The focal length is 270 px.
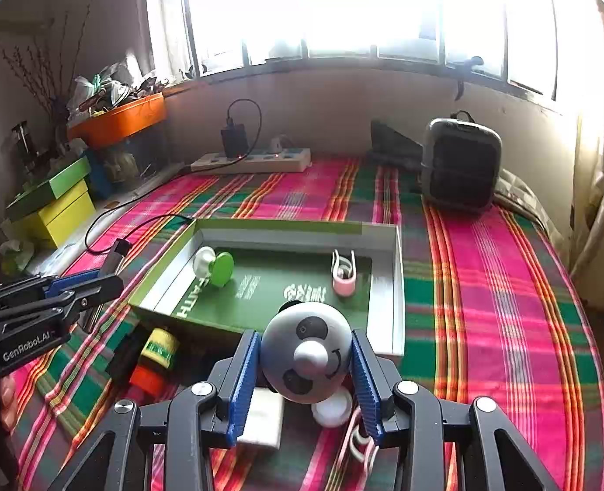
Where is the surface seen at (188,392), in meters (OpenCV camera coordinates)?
(-0.036, 0.046, 0.070)

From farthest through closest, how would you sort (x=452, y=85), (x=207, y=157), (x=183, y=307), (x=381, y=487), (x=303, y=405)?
(x=207, y=157) → (x=452, y=85) → (x=183, y=307) → (x=303, y=405) → (x=381, y=487)

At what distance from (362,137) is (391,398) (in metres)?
0.543

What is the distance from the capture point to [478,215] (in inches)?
13.72

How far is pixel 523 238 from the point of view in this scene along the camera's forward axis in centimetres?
30.0

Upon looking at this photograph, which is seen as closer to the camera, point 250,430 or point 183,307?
point 250,430

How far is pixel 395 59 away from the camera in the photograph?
41.1 centimetres

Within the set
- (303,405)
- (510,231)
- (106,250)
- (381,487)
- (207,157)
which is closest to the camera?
(381,487)

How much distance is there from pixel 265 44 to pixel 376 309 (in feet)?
1.924

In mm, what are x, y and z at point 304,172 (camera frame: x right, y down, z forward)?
(5, -138, 495)

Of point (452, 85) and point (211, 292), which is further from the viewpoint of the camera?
point (452, 85)

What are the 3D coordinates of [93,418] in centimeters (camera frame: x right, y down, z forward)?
(-18.9, 14.9, 14.8)

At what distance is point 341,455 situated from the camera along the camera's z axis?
0.442 ft

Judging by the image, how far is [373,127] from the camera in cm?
49.7

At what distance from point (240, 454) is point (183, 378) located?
0.082 meters

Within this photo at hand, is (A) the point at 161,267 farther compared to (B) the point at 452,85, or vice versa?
(B) the point at 452,85

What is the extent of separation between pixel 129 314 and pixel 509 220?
1.800ft

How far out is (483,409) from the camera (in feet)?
0.185

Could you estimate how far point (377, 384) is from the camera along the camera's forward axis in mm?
76

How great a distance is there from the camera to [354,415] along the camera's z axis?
0.144 metres

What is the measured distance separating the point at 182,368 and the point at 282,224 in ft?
0.597

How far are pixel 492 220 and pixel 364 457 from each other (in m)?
0.376

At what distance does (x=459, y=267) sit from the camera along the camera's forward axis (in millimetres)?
265
